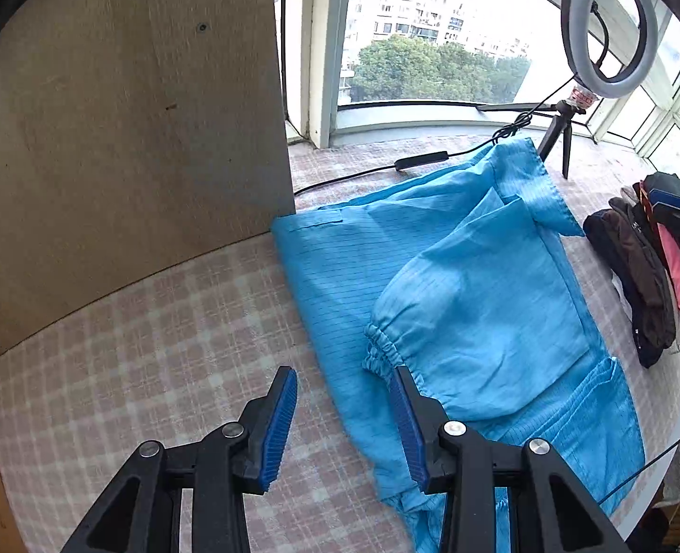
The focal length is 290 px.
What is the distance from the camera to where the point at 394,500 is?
16.4 cm

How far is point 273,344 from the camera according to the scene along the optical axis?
22.8cm

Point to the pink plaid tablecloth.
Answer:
[159,355]

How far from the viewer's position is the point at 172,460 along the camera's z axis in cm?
6.1

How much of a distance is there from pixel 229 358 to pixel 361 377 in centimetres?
10.8

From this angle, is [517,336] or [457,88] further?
[457,88]

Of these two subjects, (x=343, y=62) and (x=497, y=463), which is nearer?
(x=497, y=463)

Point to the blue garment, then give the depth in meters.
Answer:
(348, 279), 0.235 meters

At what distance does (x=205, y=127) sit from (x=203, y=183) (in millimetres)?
50

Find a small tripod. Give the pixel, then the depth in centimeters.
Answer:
(560, 128), 27.2 centimeters

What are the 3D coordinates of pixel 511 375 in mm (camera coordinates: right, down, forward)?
(146, 82, 205)

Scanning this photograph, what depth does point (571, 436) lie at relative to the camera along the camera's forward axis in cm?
17.8

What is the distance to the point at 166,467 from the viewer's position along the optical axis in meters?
0.057

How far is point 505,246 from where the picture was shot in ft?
0.866

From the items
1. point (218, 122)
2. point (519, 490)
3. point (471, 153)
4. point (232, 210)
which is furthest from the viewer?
point (471, 153)

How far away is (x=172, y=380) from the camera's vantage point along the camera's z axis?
7.97 inches

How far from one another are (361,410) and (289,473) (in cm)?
7.6

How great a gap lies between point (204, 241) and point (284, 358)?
5.22 inches

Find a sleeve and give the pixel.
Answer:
(481, 317)

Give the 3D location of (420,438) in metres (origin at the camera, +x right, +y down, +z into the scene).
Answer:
(0.023, 0.045, 0.070)

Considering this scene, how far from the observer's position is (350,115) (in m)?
0.369
